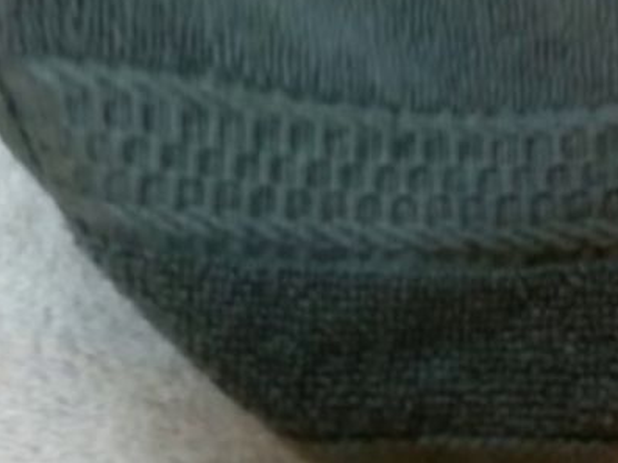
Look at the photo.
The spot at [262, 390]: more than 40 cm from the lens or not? No
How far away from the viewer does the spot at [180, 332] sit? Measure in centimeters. 15.1 cm
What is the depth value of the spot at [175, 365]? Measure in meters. 0.188 m
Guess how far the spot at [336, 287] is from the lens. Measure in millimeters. 154 mm
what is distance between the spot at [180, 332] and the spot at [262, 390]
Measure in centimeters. 1.7 cm
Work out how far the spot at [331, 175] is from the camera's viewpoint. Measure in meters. 0.153 m
